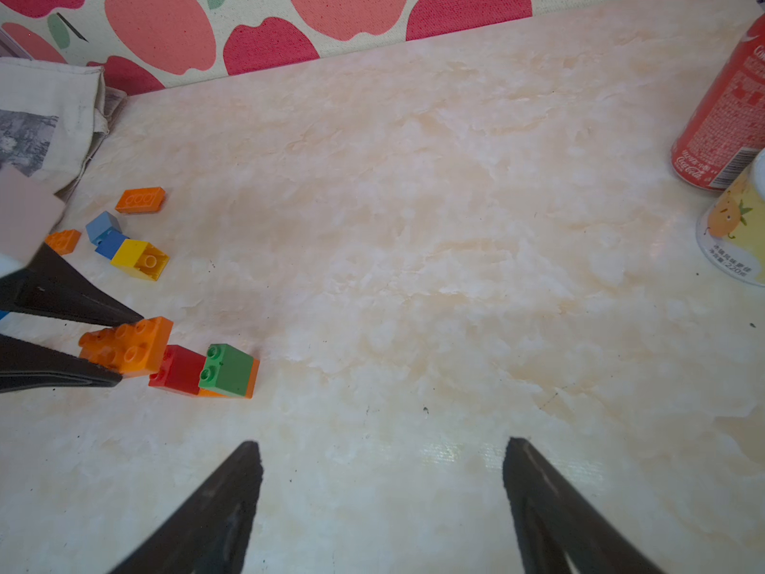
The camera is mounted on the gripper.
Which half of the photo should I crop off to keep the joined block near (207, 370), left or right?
Right

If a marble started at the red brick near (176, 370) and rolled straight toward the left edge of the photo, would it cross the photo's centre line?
No

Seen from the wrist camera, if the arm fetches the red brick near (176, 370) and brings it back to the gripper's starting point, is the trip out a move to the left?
Yes

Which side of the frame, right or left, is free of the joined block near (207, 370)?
Right

